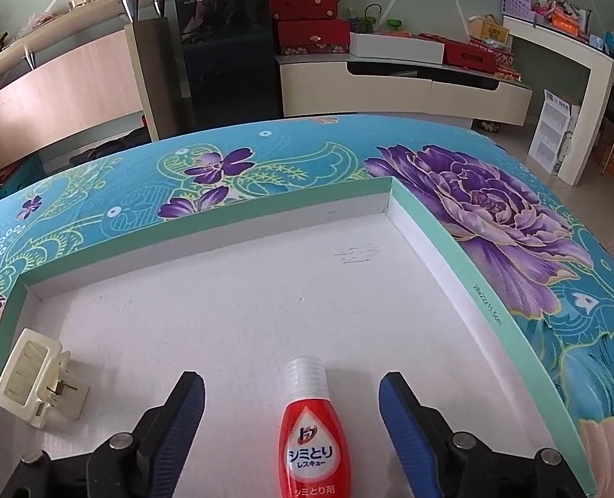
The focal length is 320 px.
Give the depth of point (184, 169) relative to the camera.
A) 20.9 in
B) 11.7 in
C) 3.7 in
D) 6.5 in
B)
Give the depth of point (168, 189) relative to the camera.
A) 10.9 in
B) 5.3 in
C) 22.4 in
A)
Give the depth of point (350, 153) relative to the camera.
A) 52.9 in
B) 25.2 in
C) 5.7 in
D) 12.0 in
D)
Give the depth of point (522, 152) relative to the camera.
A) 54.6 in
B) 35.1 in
A)
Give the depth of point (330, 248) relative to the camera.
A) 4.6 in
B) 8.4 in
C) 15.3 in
B)
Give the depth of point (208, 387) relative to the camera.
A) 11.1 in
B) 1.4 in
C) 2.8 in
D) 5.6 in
D)
